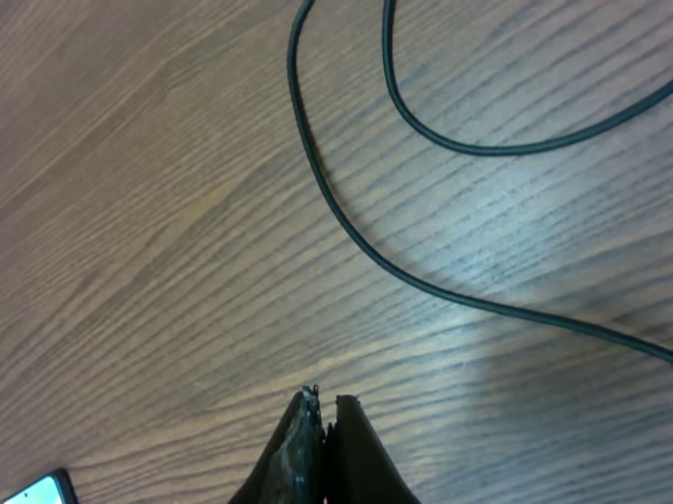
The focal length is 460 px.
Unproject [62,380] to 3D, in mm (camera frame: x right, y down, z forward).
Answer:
(-204, 95, 335)

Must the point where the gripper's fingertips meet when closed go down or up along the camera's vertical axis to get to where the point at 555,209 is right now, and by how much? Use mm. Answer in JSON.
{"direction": "up", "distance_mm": 54}

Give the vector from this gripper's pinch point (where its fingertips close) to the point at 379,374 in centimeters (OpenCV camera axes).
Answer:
(2.3, 3.0, 14.5)

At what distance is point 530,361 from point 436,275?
5.9 cm

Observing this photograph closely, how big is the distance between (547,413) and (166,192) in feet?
0.844

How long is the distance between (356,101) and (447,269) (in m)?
0.105

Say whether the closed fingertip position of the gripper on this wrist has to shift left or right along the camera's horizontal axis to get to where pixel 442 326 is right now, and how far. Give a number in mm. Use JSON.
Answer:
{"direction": "right", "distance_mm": 54}

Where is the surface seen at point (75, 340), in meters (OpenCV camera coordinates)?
(-0.192, 0.065, 0.331)

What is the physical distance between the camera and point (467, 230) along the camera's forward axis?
8.85 inches

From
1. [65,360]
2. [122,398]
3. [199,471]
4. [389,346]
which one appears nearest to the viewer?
[389,346]

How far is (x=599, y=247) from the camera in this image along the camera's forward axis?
0.202 m

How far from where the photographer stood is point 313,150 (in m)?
0.260

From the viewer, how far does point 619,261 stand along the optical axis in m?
0.199

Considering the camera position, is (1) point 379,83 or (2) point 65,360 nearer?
(1) point 379,83

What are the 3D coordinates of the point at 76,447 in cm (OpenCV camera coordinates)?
(-18.9, 14.2, 32.6)

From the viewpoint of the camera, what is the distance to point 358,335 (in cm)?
24.5

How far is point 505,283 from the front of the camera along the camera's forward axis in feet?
0.713

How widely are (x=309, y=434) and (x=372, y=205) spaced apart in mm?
182

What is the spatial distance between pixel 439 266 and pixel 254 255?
0.361ft

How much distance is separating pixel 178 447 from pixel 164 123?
21.3cm

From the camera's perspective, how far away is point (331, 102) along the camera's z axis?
0.257m

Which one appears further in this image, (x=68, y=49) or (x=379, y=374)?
(x=68, y=49)

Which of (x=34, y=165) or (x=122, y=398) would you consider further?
(x=34, y=165)

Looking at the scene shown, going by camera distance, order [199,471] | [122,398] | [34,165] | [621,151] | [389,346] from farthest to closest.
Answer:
[34,165] > [122,398] > [199,471] > [389,346] > [621,151]

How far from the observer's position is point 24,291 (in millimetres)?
356

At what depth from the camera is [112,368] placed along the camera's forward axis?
0.315m

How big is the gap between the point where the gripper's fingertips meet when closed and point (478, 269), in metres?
0.148
